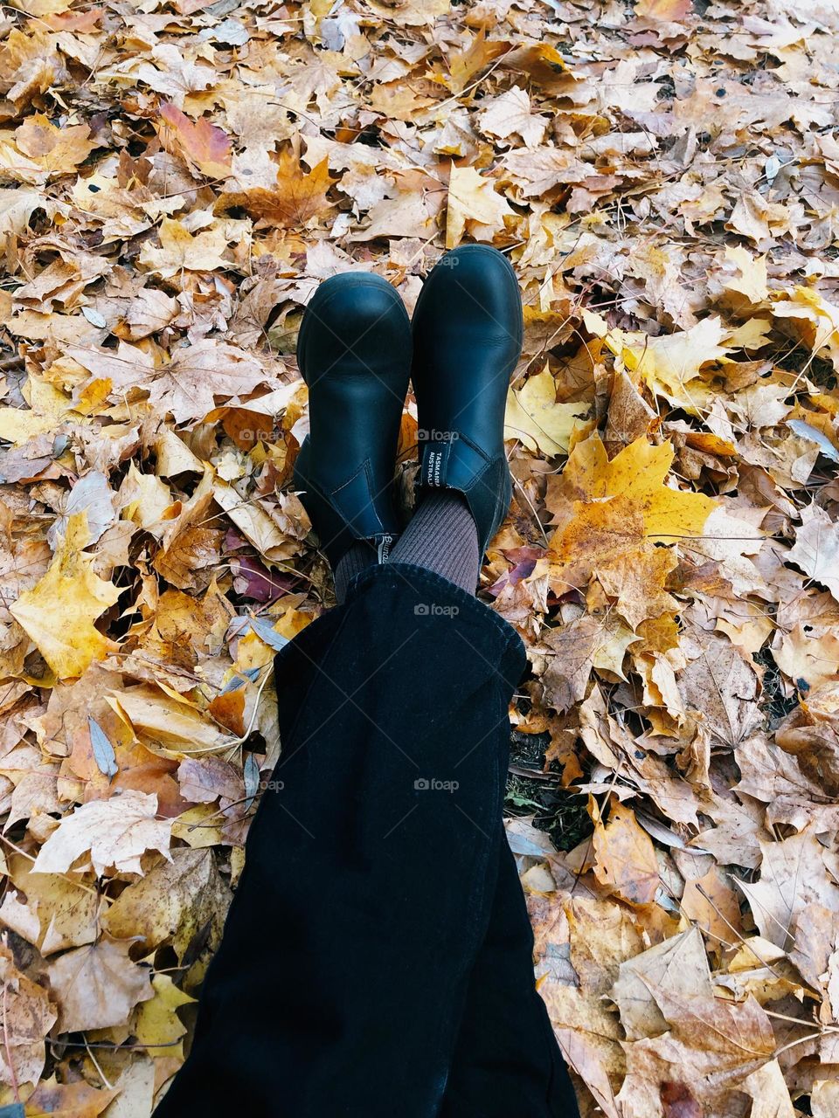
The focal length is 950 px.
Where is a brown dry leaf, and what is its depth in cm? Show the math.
Pixel: (171, 903)
Edges: (111, 934), (220, 878)
Span in the image = sqrt((220 - 111)**2 + (934 - 878)**2) = 123 px
Actual span ~ 7.9 cm
Depth = focal length * actual span / span in the image = 950 * 7.9 / 123 = 61.0 cm
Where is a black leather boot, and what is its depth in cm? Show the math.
Pixel: (468, 379)
Edges: (468, 244), (481, 551)
Span in the image = sqrt((481 - 468)**2 + (551 - 244)**2) = 307 px
Actual span ~ 26.7 cm
Depth = focal length * actual span / span in the image = 950 * 26.7 / 307 = 82.6 cm
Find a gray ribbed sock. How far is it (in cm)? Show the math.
Pixel: (442, 540)
Edges: (423, 500), (470, 593)
Span in the image = sqrt((470 - 423)**2 + (593 - 500)**2) = 104 px
Actual span ~ 8.0 cm
Depth = focal length * actual span / span in the image = 950 * 8.0 / 104 = 73.1 cm
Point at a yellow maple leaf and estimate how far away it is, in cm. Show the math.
Pixel: (619, 523)
Edges: (626, 619), (630, 443)
Span in the image = sqrt((630 - 626)**2 + (619 - 443)**2) = 176 px
Actual span ~ 13.9 cm
Depth = focal length * actual span / span in the image = 950 * 13.9 / 176 = 75.0 cm
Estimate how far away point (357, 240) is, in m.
0.960
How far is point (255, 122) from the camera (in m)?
1.020
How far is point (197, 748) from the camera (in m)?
0.669
